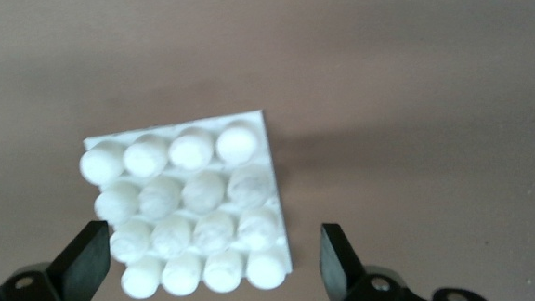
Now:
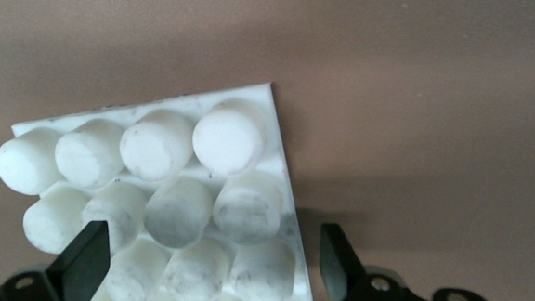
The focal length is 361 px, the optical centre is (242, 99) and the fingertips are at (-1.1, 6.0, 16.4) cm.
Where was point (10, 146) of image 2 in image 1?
[92, 153]
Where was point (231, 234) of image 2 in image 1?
[239, 203]
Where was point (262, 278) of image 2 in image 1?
[258, 230]
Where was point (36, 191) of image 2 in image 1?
[108, 183]
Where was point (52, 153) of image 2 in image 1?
[121, 157]
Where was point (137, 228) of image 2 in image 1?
[176, 203]
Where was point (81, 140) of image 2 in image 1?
[144, 147]
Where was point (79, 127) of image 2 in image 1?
[137, 139]
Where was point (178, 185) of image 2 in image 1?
[203, 175]
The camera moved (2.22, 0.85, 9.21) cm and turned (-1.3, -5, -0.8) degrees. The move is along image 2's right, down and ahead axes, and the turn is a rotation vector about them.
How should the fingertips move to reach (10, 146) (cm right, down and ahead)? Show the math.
Same point in image 1: (92, 153)
Lens distortion: small
Corrected for the turn = (92, 153) rotated by (1.3, 5, 0.8) degrees = (127, 141)
Disparity in x = 127 − 10 = 117 px
Pixels from centre = 127 − 242 = -115 px
Depth = (focal length × move right − pixels from centre × move ahead) ÷ disparity = (361 × 2.22 − (-115) × 9.21) ÷ 117 = (801.42 − (-1059.15)) ÷ 117 = 1860.57 ÷ 117 = 15.9 cm
Right of the camera = (x − centre x) × depth ÷ focal length = (10 − 242) × 15.9 ÷ 361 = -10.2 cm
Down from the camera = (y − centre y) × depth ÷ focal length = (146 − 99) × 15.9 ÷ 361 = 2.1 cm
From the fingertips = (right, down, depth) − fingertips = (-10.2, 2.1, 15.9) − (-1.1, 6.0, 16.4) = (-9.1, -3.9, -0.5) cm
Between the fingers? no
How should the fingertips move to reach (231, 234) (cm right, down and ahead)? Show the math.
Same point in image 1: (239, 203)
Lens distortion: small
Corrected for the turn = (239, 203) rotated by (1.3, 5, 0.8) degrees = (269, 195)
Disparity in y = 195 − 234 = -39 px
Pixels from centre = 195 − 99 = 96 px
Depth = (focal length × move down − pixels from centre × move ahead) ÷ disparity = (361 × 0.85 − 96 × 9.21) ÷ (-39) = (306.85 − 884.16) ÷ (-39) = -577.31 ÷ (-39) = 14.8 cm
Right of the camera = (x − centre x) × depth ÷ focal length = (231 − 242) × 14.8 ÷ 361 = -0.5 cm
Down from the camera = (y − centre y) × depth ÷ focal length = (234 − 99) × 14.8 ÷ 361 = 5.5 cm
From the fingertips = (right, down, depth) − fingertips = (-0.5, 5.5, 14.8) − (-1.1, 6.0, 16.4) = (0.6, -0.5, -1.6) cm
Between the fingers? yes
